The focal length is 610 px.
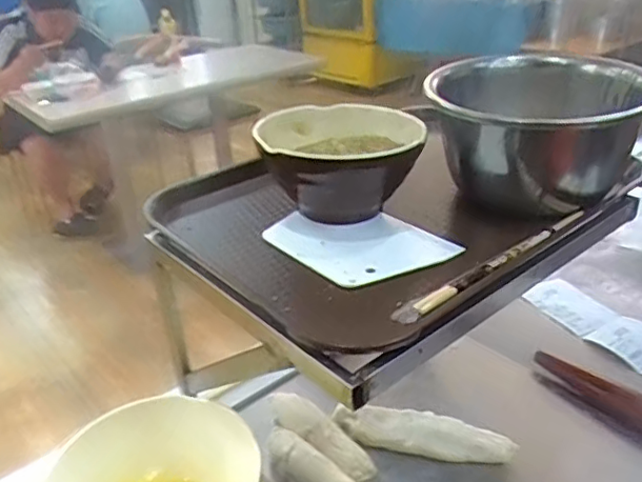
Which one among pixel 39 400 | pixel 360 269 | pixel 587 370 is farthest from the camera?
pixel 39 400

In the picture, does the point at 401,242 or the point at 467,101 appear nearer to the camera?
the point at 401,242

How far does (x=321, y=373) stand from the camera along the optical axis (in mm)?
380

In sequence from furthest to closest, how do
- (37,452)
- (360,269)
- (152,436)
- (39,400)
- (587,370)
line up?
(39,400), (37,452), (587,370), (152,436), (360,269)

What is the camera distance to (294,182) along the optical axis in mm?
503

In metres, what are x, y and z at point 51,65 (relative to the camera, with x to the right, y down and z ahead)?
(-0.931, -0.604, 2.096)

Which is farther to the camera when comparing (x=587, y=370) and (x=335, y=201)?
(x=587, y=370)

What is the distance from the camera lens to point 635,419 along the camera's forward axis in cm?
63.8

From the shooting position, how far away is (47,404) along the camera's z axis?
1.895 m

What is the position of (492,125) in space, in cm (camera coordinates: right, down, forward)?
(12.9, -8.7, 46.0)

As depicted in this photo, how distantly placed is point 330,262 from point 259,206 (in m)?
0.097

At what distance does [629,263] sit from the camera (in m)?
0.945

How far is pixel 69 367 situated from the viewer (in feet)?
6.697

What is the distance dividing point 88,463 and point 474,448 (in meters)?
0.367

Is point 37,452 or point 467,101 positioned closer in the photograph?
point 467,101

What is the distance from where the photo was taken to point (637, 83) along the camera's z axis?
0.518 meters

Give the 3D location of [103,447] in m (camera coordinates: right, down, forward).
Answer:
(-0.200, 0.190, 0.559)

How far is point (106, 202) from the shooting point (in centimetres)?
267.9

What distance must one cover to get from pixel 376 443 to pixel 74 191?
236.9 centimetres

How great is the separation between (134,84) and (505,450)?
2.118 m

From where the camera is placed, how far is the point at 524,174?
493mm

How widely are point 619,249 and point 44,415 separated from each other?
1.678 m

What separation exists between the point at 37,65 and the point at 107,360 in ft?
3.386
